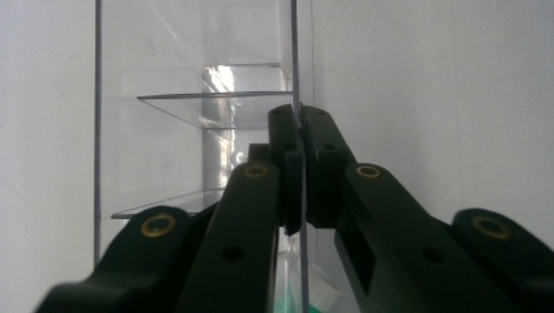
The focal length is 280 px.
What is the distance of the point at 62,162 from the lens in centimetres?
18.8

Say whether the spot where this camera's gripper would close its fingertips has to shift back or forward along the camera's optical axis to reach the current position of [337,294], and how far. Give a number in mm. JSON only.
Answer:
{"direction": "forward", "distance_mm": 50}

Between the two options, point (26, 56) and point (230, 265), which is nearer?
point (230, 265)

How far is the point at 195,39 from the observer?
18.7cm

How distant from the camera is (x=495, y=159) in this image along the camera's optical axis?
17.7 cm

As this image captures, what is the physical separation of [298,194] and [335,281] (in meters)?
0.117

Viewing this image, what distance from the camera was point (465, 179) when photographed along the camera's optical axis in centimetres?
17.7

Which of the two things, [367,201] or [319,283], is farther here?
[319,283]

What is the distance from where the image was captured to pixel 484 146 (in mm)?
178

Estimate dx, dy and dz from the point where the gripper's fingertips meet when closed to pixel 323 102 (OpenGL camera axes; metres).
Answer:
(0.025, 0.030, -0.075)

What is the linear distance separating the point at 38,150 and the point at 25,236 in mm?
58

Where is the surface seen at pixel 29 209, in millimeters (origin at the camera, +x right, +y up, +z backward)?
(-166, -35, -188)

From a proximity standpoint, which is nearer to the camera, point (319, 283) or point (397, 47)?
point (319, 283)

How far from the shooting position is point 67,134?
189 millimetres

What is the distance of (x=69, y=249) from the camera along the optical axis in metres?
0.186

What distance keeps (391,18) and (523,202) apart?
0.469 ft

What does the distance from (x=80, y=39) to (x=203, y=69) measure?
0.088 m

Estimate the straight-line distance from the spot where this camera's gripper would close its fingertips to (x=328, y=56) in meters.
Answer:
0.101

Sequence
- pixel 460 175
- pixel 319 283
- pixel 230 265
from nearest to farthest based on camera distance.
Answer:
pixel 230 265 < pixel 319 283 < pixel 460 175

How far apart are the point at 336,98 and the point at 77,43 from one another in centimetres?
17.8

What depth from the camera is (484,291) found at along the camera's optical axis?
4.7 centimetres

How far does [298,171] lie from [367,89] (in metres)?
0.120

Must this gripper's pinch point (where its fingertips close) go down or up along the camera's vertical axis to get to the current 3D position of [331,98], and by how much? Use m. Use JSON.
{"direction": "up", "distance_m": 0.033}

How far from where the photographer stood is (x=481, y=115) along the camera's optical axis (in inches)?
7.04

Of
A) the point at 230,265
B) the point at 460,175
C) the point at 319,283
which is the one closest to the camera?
the point at 230,265

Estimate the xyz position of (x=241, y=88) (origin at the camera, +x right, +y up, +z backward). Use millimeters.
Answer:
(-24, 45, -185)

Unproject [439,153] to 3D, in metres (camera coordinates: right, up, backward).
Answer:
(0.103, 0.002, -0.179)
